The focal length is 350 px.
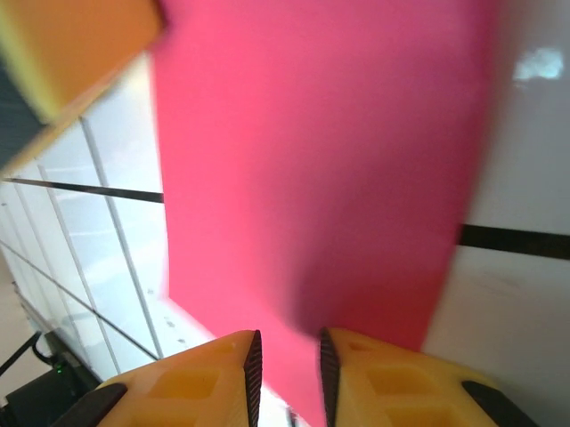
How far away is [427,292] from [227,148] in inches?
2.30

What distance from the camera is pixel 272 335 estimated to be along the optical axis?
0.353 ft

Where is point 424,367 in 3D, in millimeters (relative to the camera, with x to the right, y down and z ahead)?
(27, 30, 68)

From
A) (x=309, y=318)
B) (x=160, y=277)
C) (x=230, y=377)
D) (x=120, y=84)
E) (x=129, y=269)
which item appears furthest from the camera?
(x=129, y=269)

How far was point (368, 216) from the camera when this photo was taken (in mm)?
69

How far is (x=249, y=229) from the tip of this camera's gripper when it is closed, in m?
0.034

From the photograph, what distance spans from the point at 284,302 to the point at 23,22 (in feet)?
0.280

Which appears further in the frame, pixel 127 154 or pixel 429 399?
pixel 127 154

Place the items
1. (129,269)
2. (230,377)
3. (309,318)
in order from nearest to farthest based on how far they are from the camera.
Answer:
1. (230,377)
2. (309,318)
3. (129,269)

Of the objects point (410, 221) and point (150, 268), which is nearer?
point (410, 221)

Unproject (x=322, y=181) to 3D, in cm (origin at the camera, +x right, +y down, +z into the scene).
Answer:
(0.8, -0.7, 7.4)

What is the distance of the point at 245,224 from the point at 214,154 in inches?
0.83

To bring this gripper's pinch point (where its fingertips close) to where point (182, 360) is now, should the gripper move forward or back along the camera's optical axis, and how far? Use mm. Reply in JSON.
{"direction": "back", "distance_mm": 21}

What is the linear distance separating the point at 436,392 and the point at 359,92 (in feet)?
0.177

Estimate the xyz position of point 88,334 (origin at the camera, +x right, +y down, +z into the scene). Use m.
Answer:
(-0.174, 0.105, 0.310)

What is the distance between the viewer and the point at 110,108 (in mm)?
130

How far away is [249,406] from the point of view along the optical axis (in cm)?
8.3

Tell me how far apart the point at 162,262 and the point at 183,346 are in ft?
0.149

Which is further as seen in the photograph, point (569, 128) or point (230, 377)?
point (230, 377)

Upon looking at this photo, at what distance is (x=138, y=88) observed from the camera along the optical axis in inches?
4.39

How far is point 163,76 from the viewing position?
3.92 inches

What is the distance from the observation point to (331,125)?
2.67 inches

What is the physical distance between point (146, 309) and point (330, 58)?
162 millimetres

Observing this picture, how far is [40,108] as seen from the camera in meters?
0.074

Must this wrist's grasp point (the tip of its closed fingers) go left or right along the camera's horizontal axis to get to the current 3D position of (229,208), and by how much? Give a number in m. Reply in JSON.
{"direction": "left", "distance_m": 0.018}

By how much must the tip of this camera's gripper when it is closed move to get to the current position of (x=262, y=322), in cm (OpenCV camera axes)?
(-0.9, -0.2, 1.6)

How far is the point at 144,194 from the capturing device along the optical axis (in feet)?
0.445
